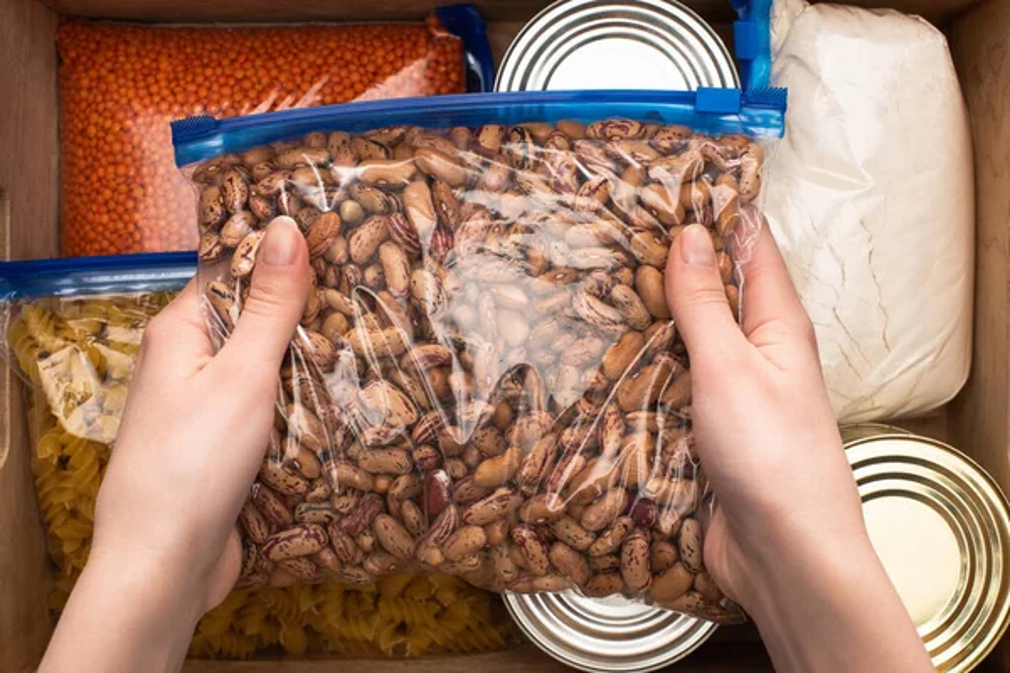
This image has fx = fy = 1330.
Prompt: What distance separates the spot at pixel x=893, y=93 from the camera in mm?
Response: 678

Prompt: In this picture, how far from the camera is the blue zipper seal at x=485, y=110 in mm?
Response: 578

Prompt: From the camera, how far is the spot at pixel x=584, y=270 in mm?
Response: 559

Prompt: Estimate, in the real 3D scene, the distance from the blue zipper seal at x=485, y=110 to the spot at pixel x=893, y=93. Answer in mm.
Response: 230

